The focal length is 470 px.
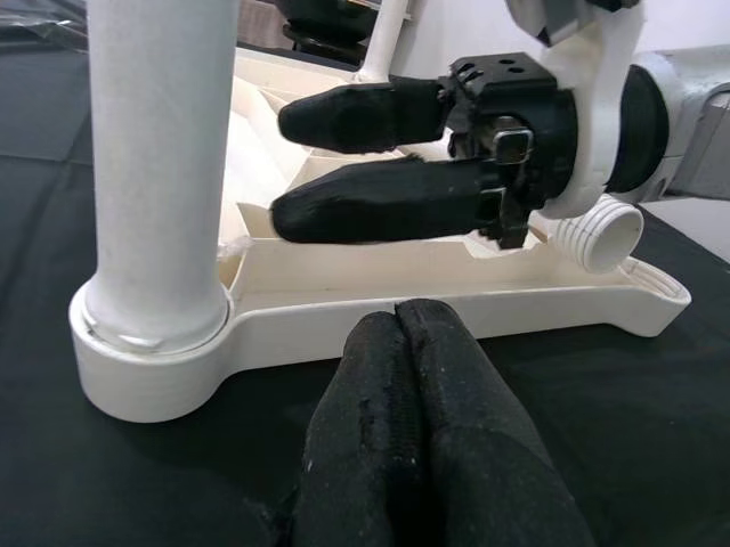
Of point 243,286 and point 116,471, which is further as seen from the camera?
point 243,286

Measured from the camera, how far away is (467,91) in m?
0.172

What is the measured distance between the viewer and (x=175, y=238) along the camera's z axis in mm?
156

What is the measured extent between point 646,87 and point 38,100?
0.457m

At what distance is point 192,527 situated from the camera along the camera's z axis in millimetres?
156

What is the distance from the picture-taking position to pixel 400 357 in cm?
7.6

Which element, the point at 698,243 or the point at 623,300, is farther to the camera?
the point at 698,243

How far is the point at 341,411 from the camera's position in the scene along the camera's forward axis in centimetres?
6.6

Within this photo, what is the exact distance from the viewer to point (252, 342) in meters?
0.208

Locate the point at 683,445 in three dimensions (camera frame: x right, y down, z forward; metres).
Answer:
(0.177, 0.098, 0.262)

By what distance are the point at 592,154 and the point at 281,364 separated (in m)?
0.159

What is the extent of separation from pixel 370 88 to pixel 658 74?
0.109 meters

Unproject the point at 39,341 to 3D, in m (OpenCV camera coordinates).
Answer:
(-0.142, 0.030, 0.199)

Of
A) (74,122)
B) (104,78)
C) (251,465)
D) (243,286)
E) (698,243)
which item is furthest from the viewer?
(698,243)

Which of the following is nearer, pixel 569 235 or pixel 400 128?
pixel 400 128

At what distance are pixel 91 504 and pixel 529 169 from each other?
184 mm

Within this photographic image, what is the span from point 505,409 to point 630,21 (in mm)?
142

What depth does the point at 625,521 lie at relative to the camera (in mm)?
214

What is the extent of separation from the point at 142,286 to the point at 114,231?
21 mm

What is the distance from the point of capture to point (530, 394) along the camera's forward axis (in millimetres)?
263

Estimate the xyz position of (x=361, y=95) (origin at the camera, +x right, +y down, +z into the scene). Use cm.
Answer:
(-0.3, -7.5, 19.7)

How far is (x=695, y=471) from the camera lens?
0.822 feet

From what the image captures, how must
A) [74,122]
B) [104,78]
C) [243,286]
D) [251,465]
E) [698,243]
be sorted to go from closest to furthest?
[104,78], [251,465], [243,286], [74,122], [698,243]
